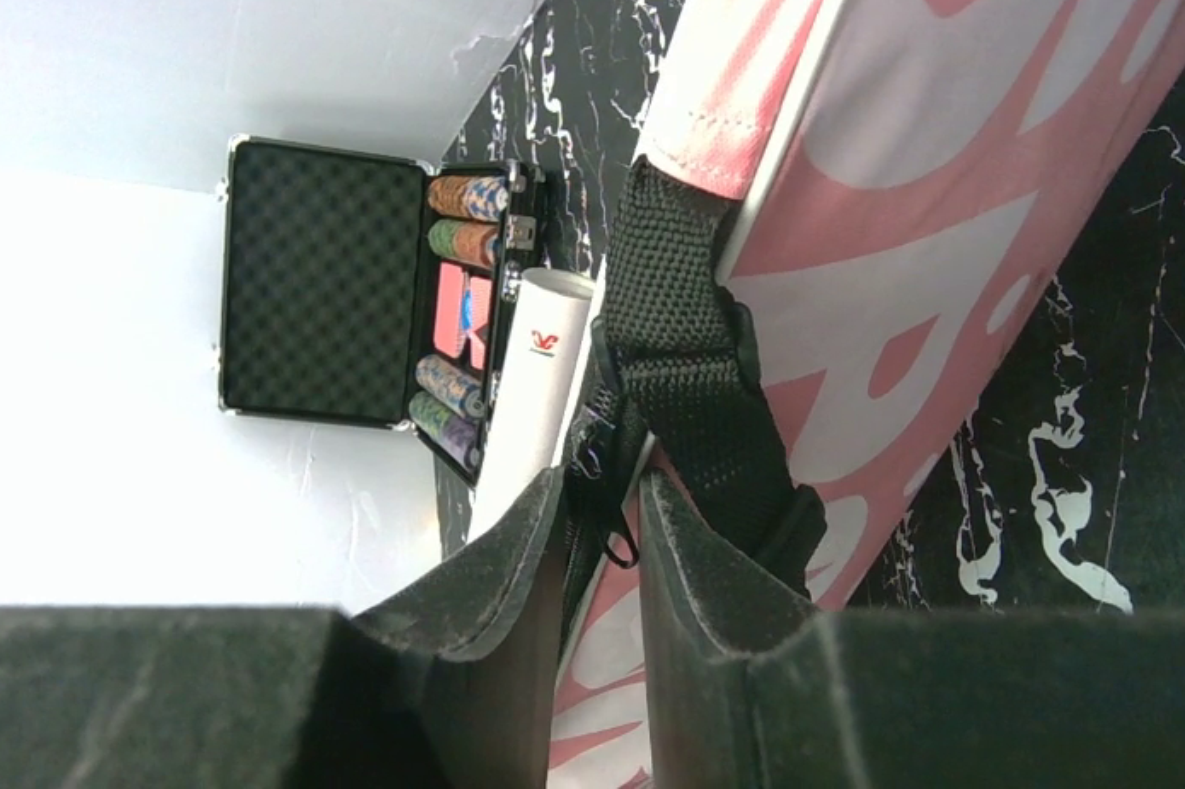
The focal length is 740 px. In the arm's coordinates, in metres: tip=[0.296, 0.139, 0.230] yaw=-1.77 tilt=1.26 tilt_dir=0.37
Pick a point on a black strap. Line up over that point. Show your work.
Black strap: at (676, 372)
Spot straight below the gripper: (1125, 466)
Offset right in the picture: about 0.024 m, after correcting for the viewing angle (in raw pixels, the point is left of the landing spot)
Offset up in the picture: about 0.022 m
Picture right, in the arm's axes = (cos(yaw), sin(yaw)) = (cos(-1.77), sin(-1.77)) = (-0.198, -0.980)
Picture up, in the arm's axes = (-sin(yaw), cos(yaw)) = (0.980, -0.198)
Move = offset right * picture right + offset up * picture up = 0.024 * (-0.198, -0.980) + 0.022 * (0.980, -0.198) = (0.017, -0.028) m
Target = tip + move = (0.296, 0.139) + (0.017, -0.028) = (0.313, 0.111) m
Distance to move = sqrt(0.017^2 + (-0.028)^2) = 0.033 m
Lined up already (within 0.02 m)? 0.033 >= 0.02, so no
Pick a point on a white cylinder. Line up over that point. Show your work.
White cylinder: at (546, 333)
Spot straight below the gripper: (1125, 466)
Offset right in the picture: about -0.341 m
Offset up in the picture: about 0.084 m
Picture right, in the arm's axes = (cos(yaw), sin(yaw)) = (cos(-1.77), sin(-1.77)) = (-0.198, -0.980)
Picture up, in the arm's axes = (-sin(yaw), cos(yaw)) = (0.980, -0.198)
Move = offset right * picture right + offset up * picture up = -0.341 * (-0.198, -0.980) + 0.084 * (0.980, -0.198) = (0.150, 0.318) m
Target = tip + move = (0.296, 0.139) + (0.150, 0.318) = (0.446, 0.457) m
Distance to move = sqrt(0.150^2 + 0.318^2) = 0.352 m
Lined up already (within 0.02 m)? 0.352 >= 0.02, so no
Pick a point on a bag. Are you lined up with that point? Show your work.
Bag: at (861, 183)
Spot straight below the gripper: (1125, 466)
Offset right in the picture: about 0.030 m, after correcting for the viewing angle (in raw pixels, the point is left of the landing spot)
Offset up in the picture: about 0.062 m
Picture right, in the arm's axes = (cos(yaw), sin(yaw)) = (cos(-1.77), sin(-1.77)) = (-0.198, -0.980)
Picture up, in the arm's axes = (-sin(yaw), cos(yaw)) = (0.980, -0.198)
Move = offset right * picture right + offset up * picture up = 0.030 * (-0.198, -0.980) + 0.062 * (0.980, -0.198) = (0.055, -0.042) m
Target = tip + move = (0.296, 0.139) + (0.055, -0.042) = (0.351, 0.097) m
Distance to move = sqrt(0.055^2 + (-0.042)^2) = 0.069 m
Lined up (within 0.02 m)? 0.069 >= 0.02, so no
